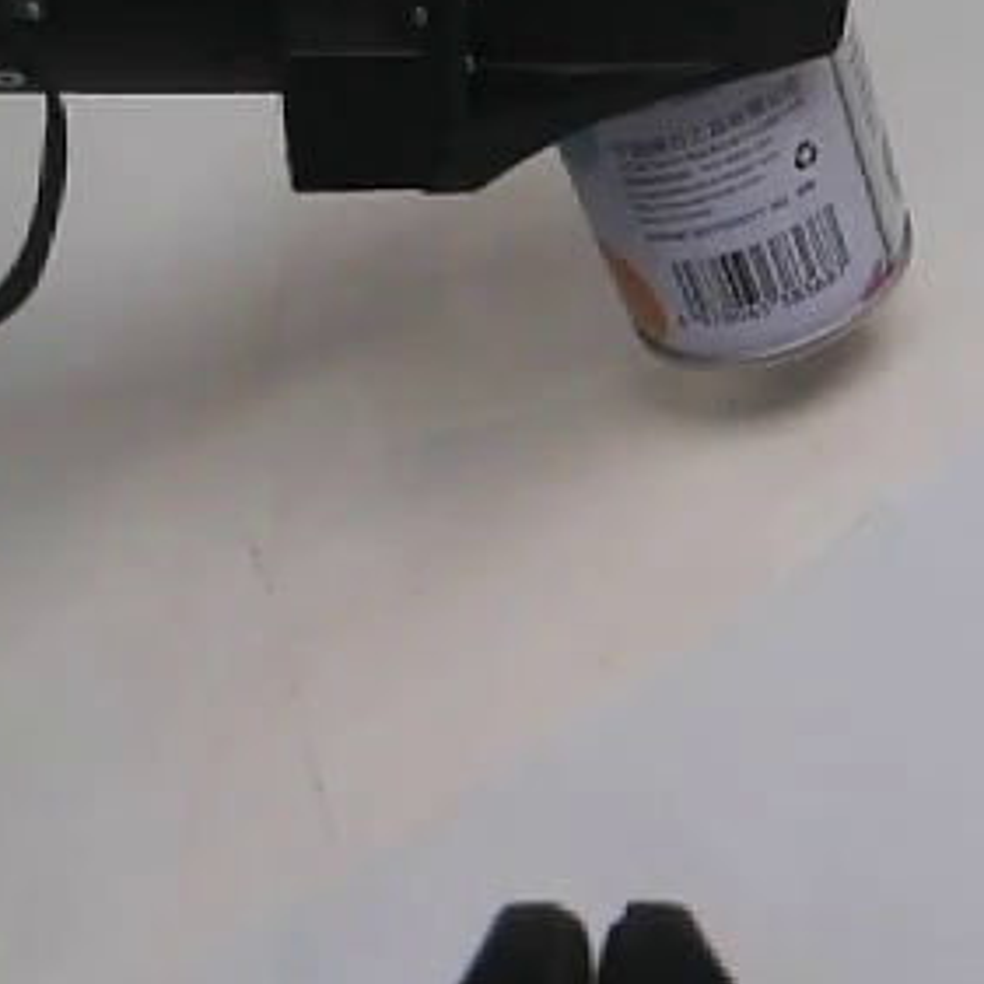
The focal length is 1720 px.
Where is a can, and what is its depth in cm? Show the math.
Location: (747, 201)
Endpoints: (615, 273), (893, 167)
Size in the image = √((893 - 615)² + (273 - 167)²) = 298 px
Real size ≈ 5.9 cm
Distance = focal length · real size / size in the image = 1720 · 5.9 / 298 = 34.1 cm
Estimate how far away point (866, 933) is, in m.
0.27
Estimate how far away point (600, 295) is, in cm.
42.7
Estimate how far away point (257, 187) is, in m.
0.54
